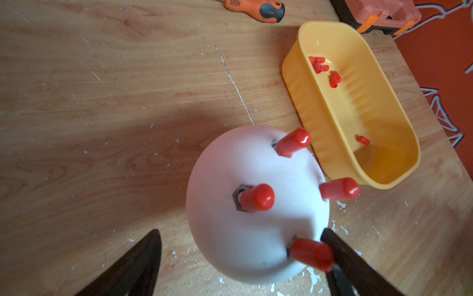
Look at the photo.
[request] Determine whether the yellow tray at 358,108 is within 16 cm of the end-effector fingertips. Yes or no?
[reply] No.
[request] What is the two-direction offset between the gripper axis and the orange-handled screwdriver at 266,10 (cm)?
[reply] You'd move 4.8 cm to the right and 15.0 cm up.
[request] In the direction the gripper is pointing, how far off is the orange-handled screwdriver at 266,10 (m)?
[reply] Approximately 0.293 m.
